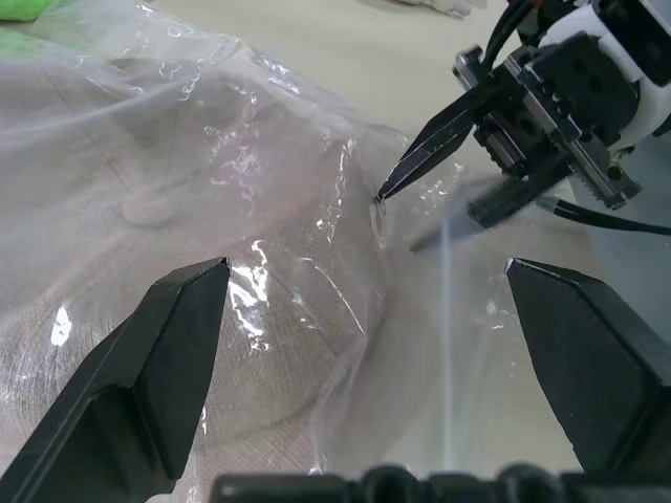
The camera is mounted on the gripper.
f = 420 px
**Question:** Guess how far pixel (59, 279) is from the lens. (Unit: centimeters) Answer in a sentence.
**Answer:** The range from the camera to pixel (59, 279) is 14.3 cm.

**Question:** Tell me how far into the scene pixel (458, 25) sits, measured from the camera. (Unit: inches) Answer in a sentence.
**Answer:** Pixel (458, 25) appears at a camera distance of 17.7 in.

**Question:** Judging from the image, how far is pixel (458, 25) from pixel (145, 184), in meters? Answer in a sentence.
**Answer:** The actual distance between pixel (458, 25) and pixel (145, 184) is close to 0.411 m.

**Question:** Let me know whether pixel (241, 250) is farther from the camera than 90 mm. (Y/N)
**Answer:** Y

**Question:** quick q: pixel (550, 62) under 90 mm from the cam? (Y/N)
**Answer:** N

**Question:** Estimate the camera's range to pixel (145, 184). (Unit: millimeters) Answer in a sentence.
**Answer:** Relative to the camera, pixel (145, 184) sits at a depth of 182 mm.

